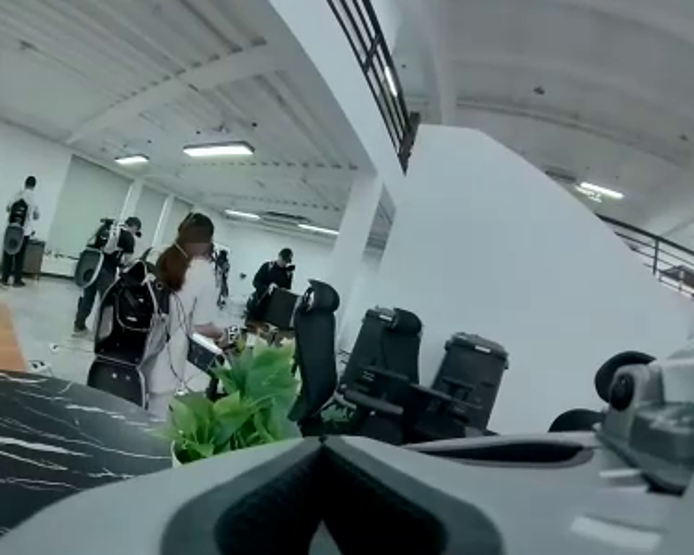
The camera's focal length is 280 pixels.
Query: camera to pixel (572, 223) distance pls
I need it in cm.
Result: Estimated at 314.7 centimetres.
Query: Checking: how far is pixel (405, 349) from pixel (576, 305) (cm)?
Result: ~266.4 centimetres
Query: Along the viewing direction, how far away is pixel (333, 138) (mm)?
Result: I'd say 2863 millimetres.
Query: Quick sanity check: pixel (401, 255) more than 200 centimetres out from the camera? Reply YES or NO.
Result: YES
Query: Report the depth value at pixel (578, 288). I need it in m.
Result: 3.018 metres.
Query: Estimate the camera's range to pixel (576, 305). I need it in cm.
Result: 299.2 centimetres or so.
